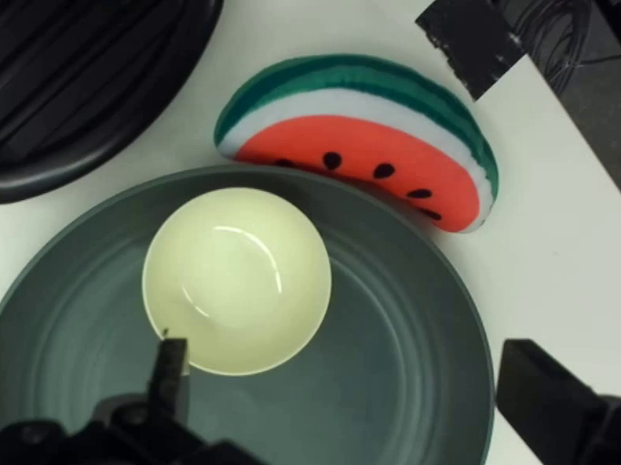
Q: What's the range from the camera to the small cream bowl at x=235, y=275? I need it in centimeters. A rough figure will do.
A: 27
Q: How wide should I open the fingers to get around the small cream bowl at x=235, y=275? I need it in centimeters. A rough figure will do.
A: 9
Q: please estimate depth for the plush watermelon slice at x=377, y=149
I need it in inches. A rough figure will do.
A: 9
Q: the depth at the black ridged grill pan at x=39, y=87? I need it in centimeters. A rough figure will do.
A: 26
